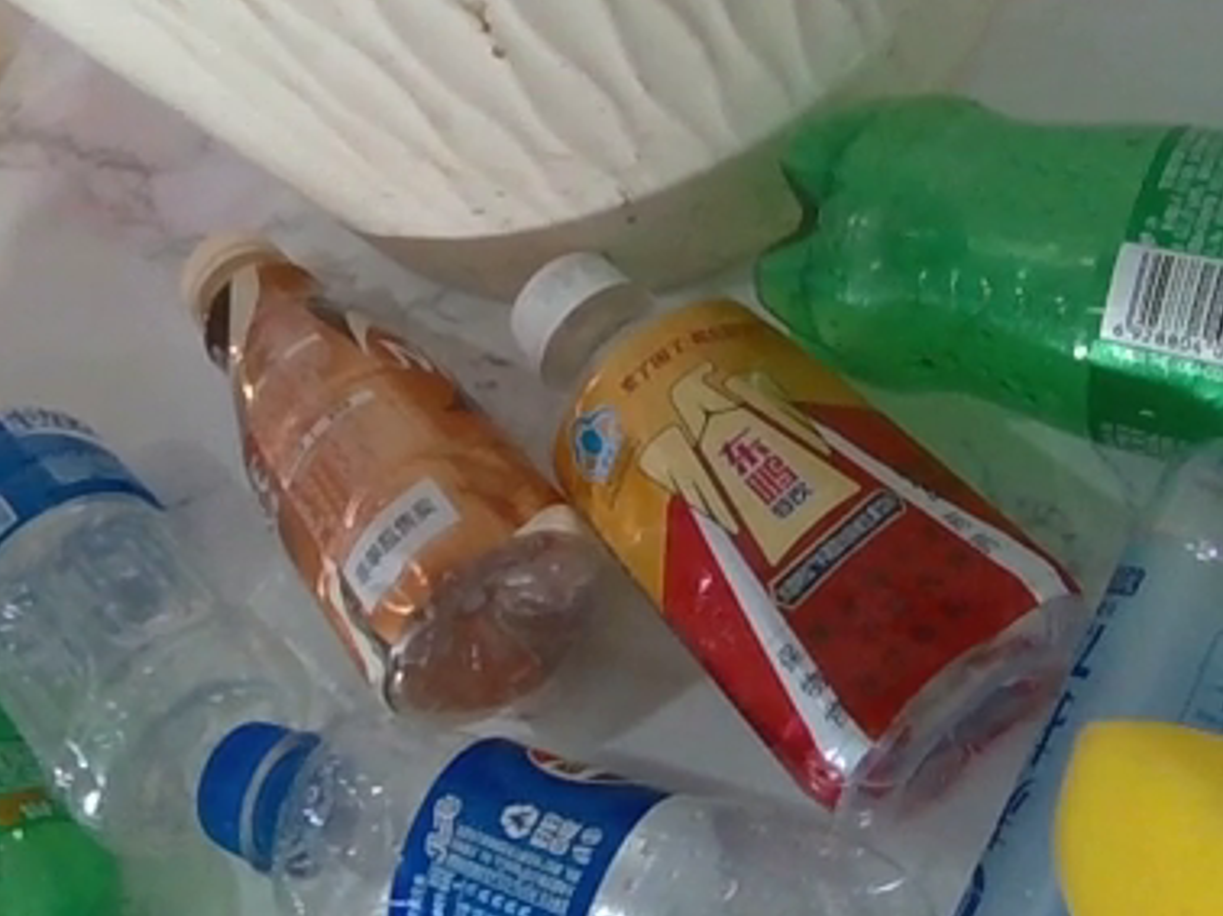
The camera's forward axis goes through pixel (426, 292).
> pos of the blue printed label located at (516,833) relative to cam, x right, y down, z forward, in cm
[1.6, 9.8, 23.0]
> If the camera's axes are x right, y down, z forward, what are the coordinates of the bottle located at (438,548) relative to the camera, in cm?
[0.2, 5.1, 25.4]
